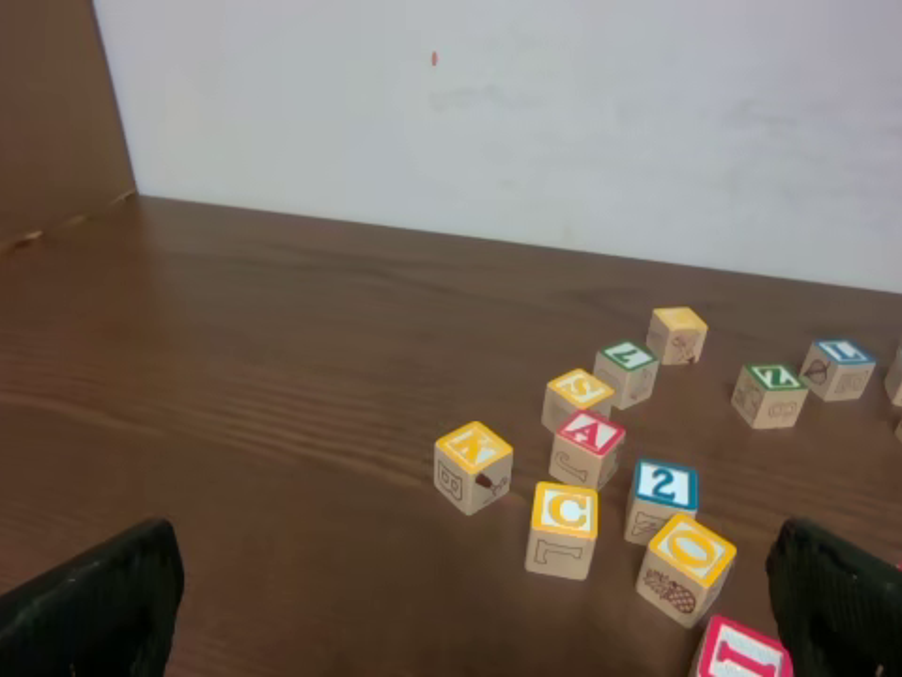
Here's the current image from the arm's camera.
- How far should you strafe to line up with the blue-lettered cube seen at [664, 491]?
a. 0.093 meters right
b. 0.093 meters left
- a
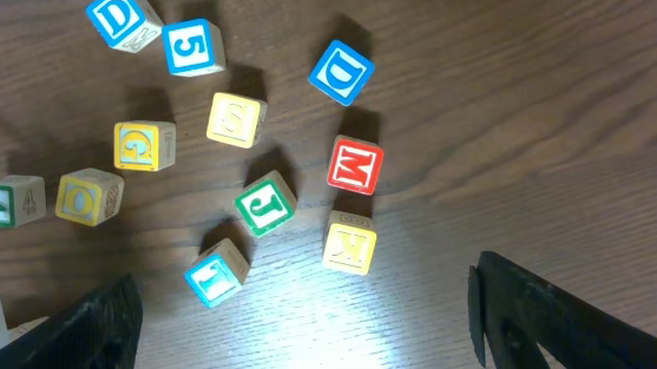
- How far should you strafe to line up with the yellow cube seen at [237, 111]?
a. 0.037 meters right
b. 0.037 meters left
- b
